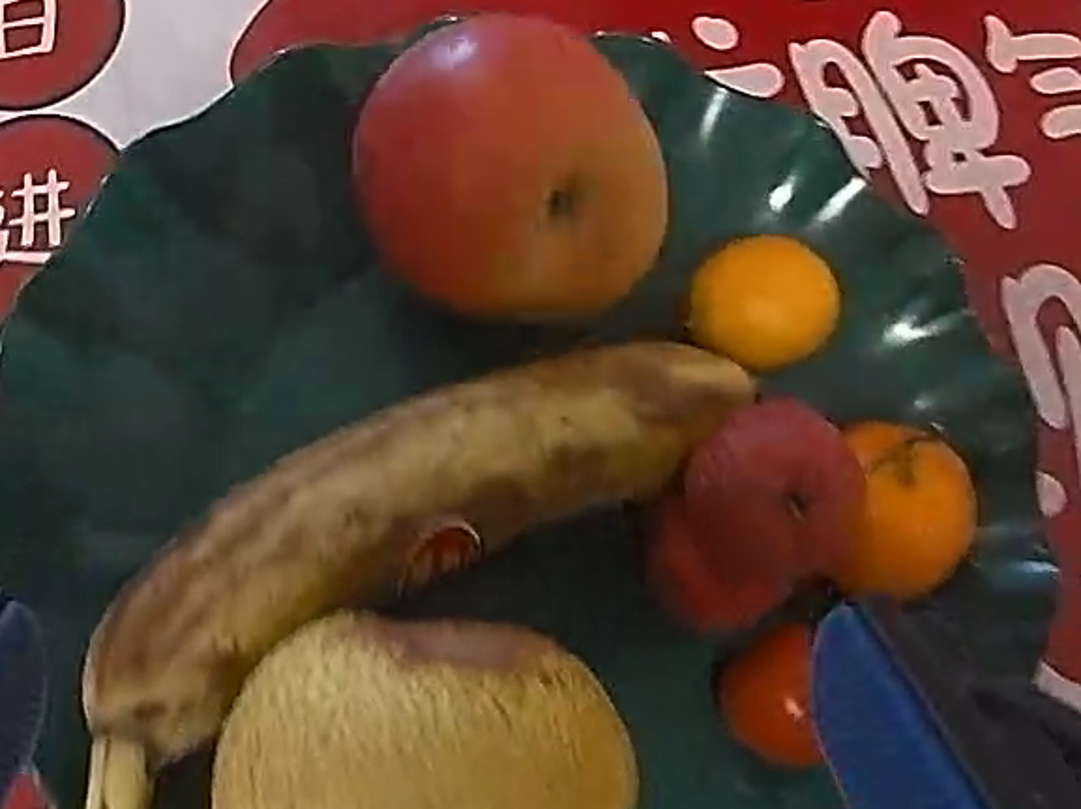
> gripper aperture needed for the large red apple @ (508,156)? (Unit: cm) No need to be exact. Return JSON.
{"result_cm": 6}
> Would you say the large red apple @ (508,156) or the small orange @ (769,291) is farther from the camera? Return JSON.
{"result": "small orange"}
